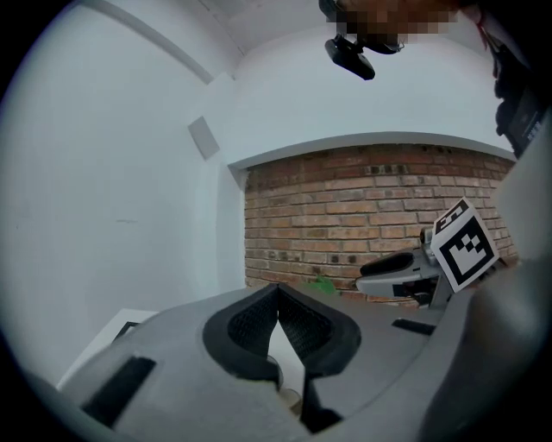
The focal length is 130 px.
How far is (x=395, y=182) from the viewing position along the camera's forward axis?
0.463m

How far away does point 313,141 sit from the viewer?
1.650 feet

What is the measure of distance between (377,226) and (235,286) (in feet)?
2.619

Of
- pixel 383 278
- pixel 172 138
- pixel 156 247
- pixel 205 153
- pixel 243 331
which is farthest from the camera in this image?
pixel 205 153

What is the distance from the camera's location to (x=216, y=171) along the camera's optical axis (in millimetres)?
652

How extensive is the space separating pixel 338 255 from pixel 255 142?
27.29 inches

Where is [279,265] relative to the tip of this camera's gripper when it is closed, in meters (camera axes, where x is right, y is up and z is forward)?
(0.013, -0.191, 0.555)

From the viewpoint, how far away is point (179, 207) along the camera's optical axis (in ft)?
1.877

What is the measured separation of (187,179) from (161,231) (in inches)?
12.14

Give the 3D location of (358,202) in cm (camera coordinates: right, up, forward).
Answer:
(37.7, 7.8, 53.5)

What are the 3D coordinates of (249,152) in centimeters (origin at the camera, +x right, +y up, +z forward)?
(-13.7, 35.0, 62.7)

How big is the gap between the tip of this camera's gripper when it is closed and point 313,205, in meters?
0.555

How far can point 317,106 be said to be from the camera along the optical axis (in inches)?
19.30

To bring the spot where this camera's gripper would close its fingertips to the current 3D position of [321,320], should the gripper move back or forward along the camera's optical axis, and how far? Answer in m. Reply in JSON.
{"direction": "back", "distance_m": 0.054}

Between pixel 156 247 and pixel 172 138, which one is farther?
pixel 172 138

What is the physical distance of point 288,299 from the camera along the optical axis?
3.37 inches

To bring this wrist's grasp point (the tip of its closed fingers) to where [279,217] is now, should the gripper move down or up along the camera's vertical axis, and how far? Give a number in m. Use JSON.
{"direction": "up", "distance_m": 0.066}

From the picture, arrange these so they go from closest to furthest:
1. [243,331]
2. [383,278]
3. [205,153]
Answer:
[243,331] < [383,278] < [205,153]

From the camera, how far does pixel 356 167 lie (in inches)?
21.49

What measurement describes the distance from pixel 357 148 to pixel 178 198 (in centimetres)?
94.2

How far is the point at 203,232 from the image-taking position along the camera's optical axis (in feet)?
2.116

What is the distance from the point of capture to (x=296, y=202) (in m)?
0.661

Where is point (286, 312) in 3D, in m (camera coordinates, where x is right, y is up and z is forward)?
(0.008, -0.070, 0.086)

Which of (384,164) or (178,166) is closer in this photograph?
(384,164)

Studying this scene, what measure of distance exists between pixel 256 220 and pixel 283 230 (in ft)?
0.581

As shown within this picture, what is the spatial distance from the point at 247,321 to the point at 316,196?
2.040 ft

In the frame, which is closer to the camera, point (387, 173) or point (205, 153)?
point (387, 173)
